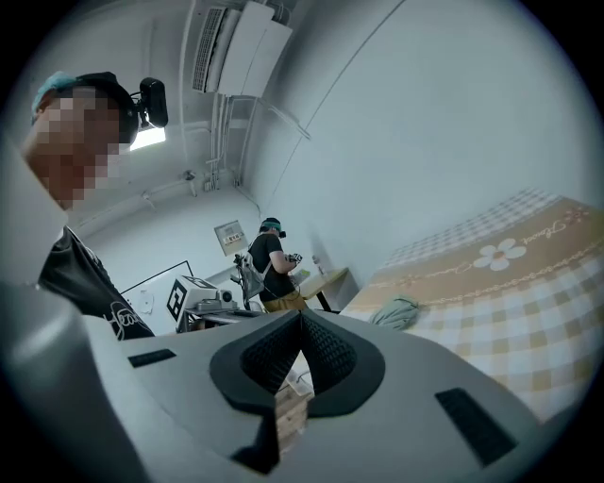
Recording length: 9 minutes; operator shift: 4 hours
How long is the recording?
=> 9 minutes
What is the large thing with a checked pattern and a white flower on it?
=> It is a bed or table covered with a tan and white checked cloth.
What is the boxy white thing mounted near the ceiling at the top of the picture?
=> An air conditioner unit
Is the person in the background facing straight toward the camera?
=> No, they're turned sideways.
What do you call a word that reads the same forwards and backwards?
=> A palindrome
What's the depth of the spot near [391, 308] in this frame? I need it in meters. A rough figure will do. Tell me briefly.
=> Somewhere near 0.3 metres.
